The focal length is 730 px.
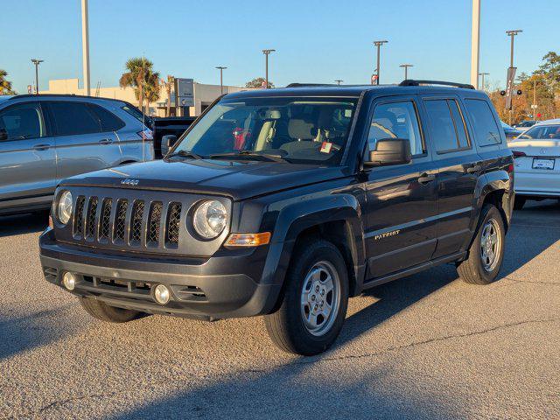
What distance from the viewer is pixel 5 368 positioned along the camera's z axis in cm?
482

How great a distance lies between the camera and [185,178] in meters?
4.88

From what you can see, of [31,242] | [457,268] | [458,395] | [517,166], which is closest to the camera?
[458,395]

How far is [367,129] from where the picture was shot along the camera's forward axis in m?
5.70

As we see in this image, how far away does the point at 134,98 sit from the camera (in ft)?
223

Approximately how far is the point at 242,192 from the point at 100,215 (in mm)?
1060

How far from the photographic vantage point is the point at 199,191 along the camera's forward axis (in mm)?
4652

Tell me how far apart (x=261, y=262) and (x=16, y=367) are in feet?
5.94

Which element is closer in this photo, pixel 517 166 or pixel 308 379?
pixel 308 379

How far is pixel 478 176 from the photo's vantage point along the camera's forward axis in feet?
22.9

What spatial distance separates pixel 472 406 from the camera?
4.25m

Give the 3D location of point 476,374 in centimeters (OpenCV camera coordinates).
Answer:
(129, 108, 479)

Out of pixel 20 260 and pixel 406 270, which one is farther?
pixel 20 260

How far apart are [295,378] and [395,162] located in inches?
73.1

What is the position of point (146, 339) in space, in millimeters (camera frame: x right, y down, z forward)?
(-999, 966, 5465)

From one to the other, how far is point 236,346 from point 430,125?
269 centimetres

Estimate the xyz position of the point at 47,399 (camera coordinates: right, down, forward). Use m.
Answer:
(-1.38, 1.12, 4.32)

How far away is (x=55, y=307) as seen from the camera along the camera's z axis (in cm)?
636

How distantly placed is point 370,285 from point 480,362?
3.45 ft

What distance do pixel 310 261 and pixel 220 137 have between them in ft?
5.58

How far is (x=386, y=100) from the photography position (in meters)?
6.05

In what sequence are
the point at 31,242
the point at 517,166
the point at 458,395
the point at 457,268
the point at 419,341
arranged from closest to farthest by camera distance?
the point at 458,395 → the point at 419,341 → the point at 457,268 → the point at 31,242 → the point at 517,166

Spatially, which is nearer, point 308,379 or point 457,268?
point 308,379
